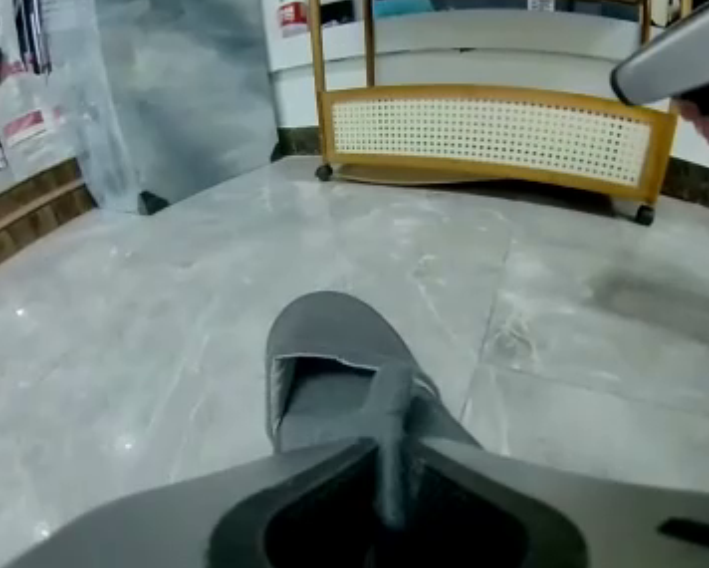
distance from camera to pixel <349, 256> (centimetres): 39.7
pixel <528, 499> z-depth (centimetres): 5.5
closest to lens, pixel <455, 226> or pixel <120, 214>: pixel <455, 226>
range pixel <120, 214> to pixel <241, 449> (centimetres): 90.9
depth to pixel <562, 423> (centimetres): 17.2
